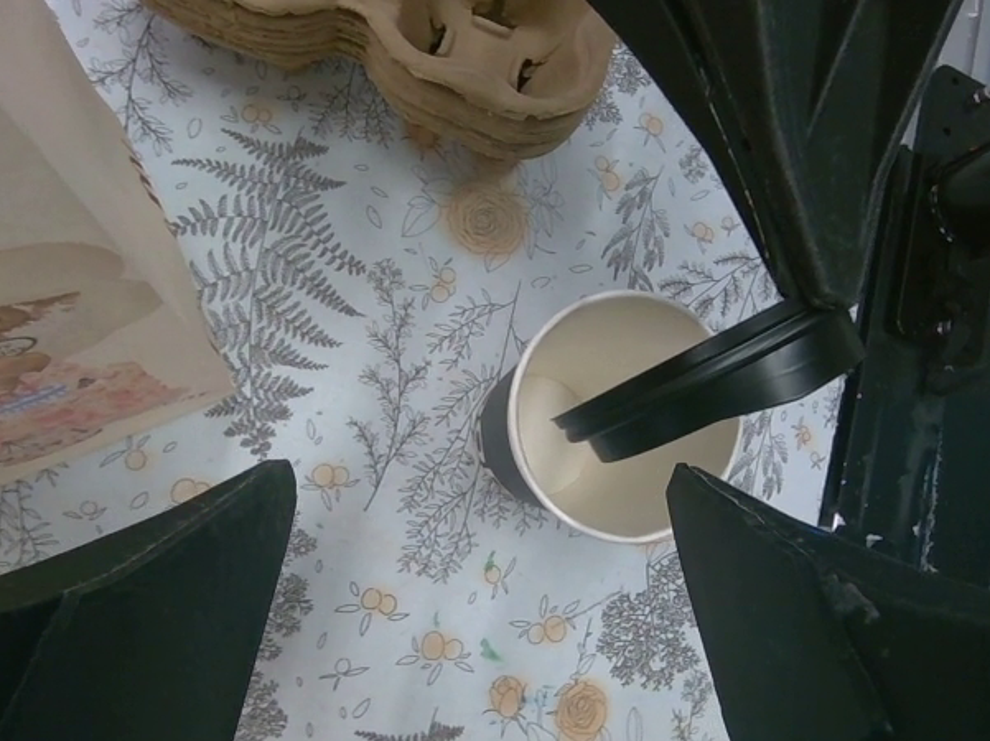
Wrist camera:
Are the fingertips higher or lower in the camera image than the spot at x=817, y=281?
lower
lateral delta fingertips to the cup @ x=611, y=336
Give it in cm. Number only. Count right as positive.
5
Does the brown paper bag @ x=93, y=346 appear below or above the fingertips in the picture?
above
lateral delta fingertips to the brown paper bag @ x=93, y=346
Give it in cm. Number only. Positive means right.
-10
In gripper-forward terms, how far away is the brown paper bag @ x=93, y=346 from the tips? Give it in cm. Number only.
3
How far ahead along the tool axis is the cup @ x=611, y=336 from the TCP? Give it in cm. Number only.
10
